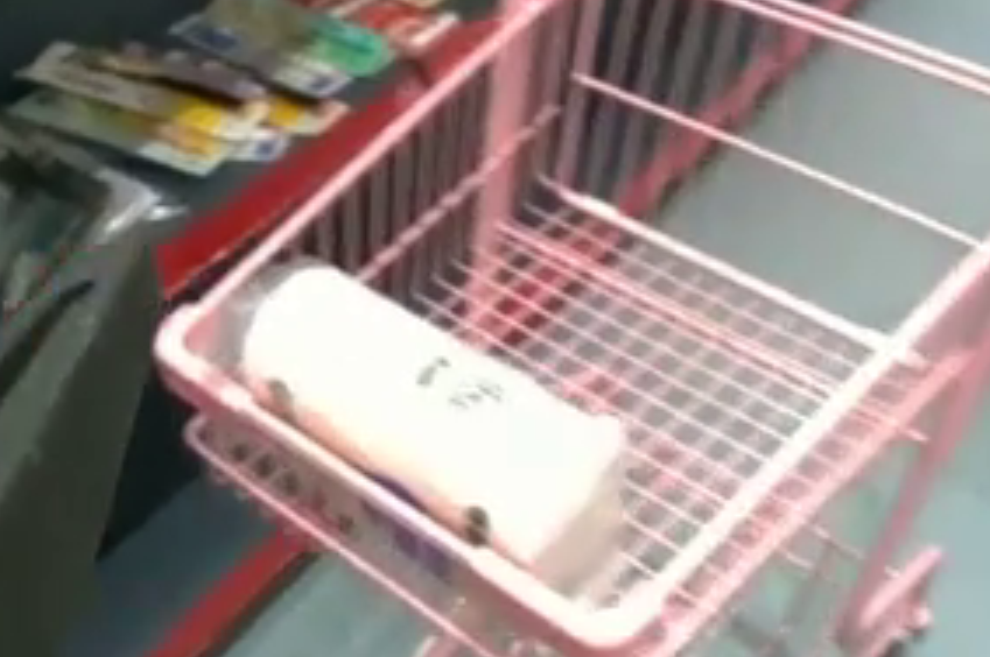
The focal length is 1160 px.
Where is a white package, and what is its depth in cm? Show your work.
Location: (435, 414)
Opposite edges: (248, 307), (614, 520)
Span in pixels = √((614 − 248)² + (520 − 307)²) = 423 px
Physical span ≈ 21.4 cm
Depth = focal length × physical span / span in pixels = 1160 × 21.4 / 423 = 58.7 cm
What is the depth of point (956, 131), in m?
1.874
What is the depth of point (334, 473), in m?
0.556
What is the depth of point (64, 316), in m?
0.112
